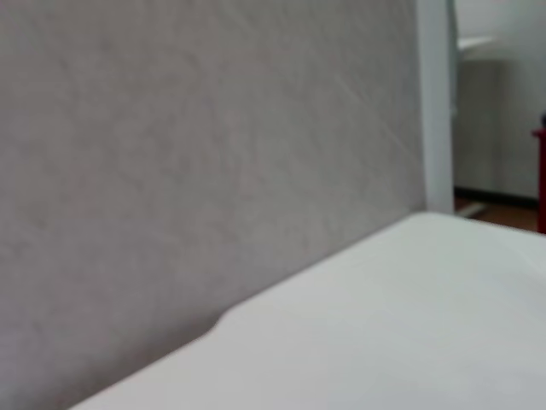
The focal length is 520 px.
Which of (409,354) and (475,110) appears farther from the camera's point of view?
(475,110)

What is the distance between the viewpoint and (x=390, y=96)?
2.475 ft

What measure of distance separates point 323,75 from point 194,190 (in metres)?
0.23

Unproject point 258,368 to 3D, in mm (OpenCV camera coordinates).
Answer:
(-9, 166, 537)

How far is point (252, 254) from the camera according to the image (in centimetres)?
66.2

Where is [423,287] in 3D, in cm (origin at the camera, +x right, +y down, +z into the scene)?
(19.0, 9.8, 63.7)

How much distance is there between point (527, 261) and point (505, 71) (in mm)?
1757

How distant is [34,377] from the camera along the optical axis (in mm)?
525

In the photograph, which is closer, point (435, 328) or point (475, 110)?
point (435, 328)

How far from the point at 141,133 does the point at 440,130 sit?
19.71 inches

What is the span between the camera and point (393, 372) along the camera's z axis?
0.50 m

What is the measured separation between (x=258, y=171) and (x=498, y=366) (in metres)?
0.34

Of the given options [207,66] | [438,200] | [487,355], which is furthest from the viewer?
[438,200]

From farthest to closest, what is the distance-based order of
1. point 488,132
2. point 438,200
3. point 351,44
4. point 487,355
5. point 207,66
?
point 488,132 > point 438,200 > point 351,44 > point 207,66 > point 487,355

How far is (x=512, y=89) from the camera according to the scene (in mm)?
2165

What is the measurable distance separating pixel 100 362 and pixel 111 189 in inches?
7.43

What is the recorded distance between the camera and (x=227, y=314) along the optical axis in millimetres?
646

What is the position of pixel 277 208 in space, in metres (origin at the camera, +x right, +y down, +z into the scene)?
(0.013, 0.002, 0.672)

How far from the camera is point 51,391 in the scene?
53.8cm

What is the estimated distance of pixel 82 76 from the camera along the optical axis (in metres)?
0.50

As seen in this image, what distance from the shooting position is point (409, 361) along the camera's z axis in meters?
0.51

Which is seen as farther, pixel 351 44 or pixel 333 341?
pixel 351 44

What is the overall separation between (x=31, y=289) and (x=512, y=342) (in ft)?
1.56
